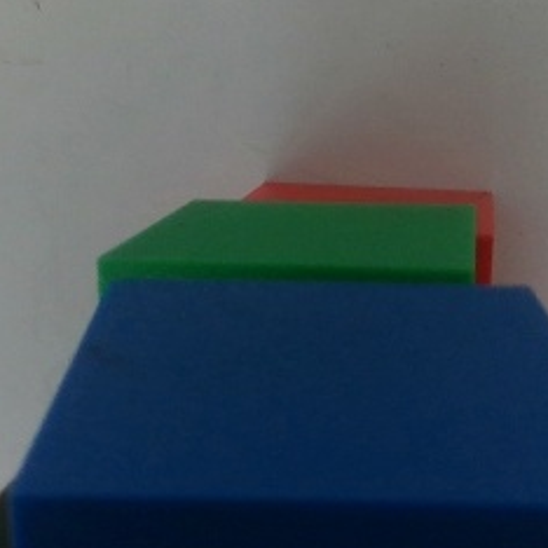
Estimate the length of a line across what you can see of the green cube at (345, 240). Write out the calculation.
Physical size ≈ 5.7 cm
Edges: (117, 246), (475, 237)
Size in the image = √((475 - 117)² + (246 - 237)²) = 358 px
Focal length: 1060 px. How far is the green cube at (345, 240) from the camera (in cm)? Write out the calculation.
Depth = focal length × physical size / size in the image = 1060 × 5.7 / 358 = 16.9 cm
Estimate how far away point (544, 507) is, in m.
0.086
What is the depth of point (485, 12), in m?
0.220
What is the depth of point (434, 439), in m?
0.095
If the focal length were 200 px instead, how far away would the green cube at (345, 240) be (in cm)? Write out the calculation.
Depth = focal length × physical size / size in the image = 200 × 5.7 / 358 = 3.2 cm
